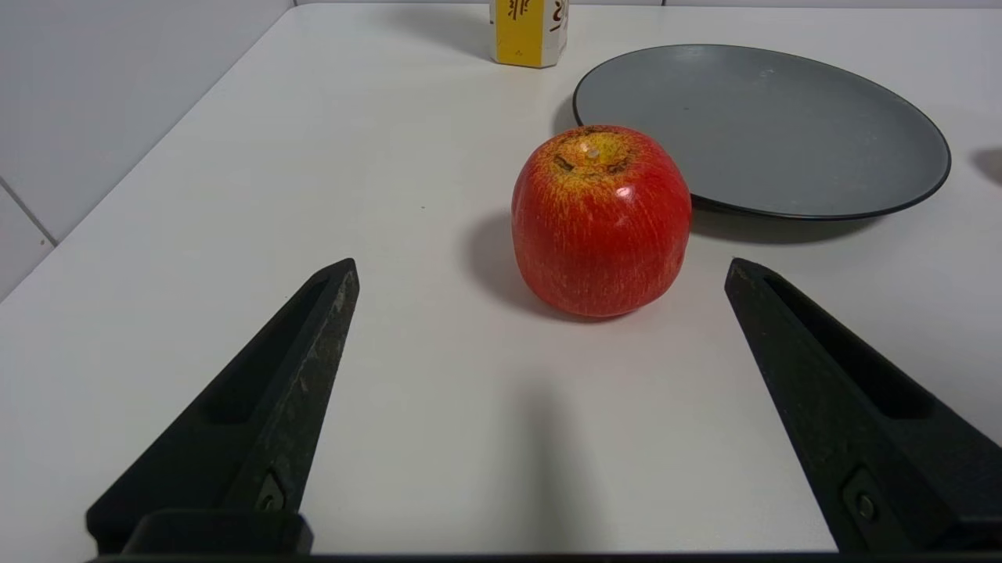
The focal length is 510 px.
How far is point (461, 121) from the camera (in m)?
0.359
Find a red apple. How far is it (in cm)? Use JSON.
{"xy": [600, 200], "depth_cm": 18.7}
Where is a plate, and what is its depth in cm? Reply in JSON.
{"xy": [794, 141], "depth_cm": 32.6}
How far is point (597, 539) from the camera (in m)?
0.164
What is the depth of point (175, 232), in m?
0.277
